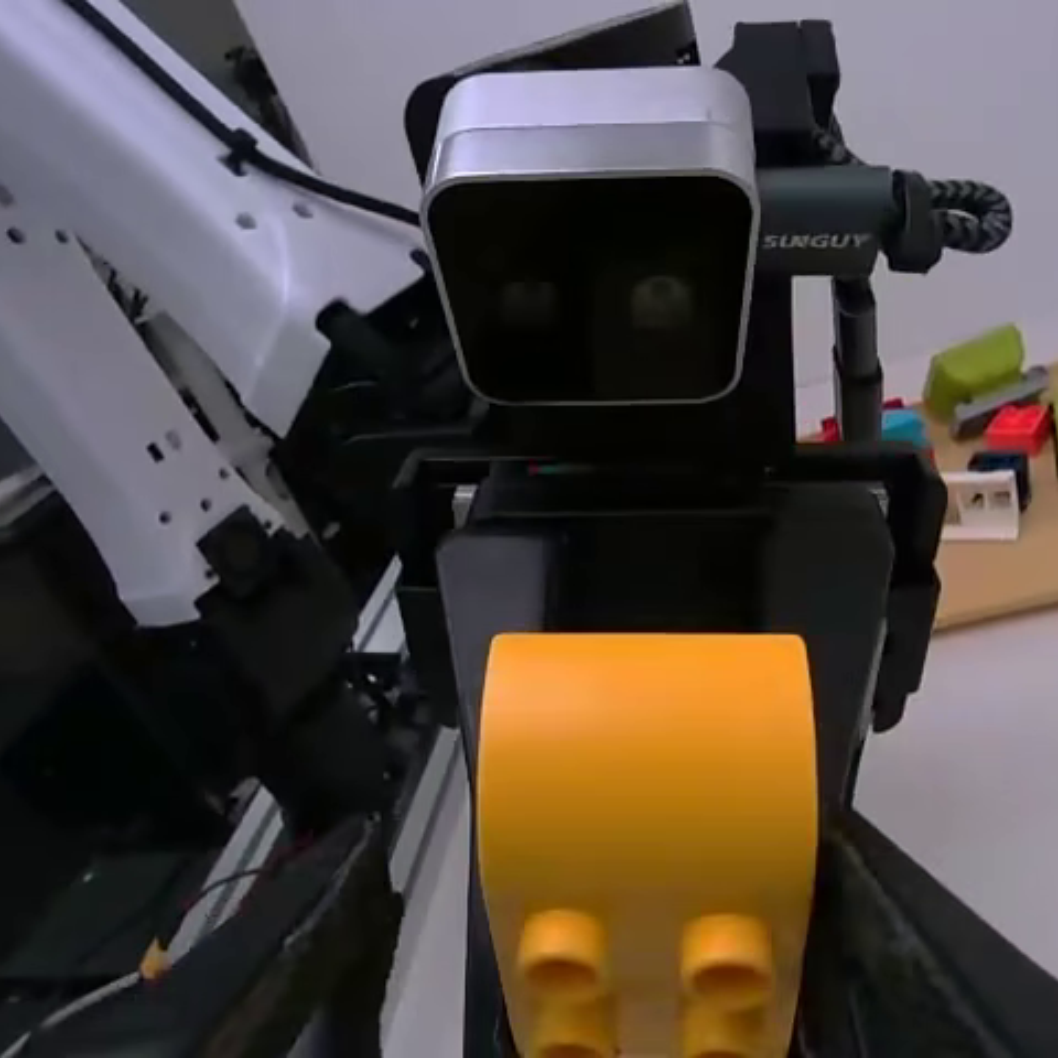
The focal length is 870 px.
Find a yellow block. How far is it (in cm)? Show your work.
Pixel: (646, 761)
Edge pixels: (479, 846), (814, 846)
Span in the image = 814 - 479 = 335 px
Real span ≈ 3.1 cm
Depth = focal length × real span / span in the image = 870 × 3.1 / 335 = 8.1 cm
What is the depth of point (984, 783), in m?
0.387
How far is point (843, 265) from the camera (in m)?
0.128
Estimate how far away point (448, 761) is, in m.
0.517
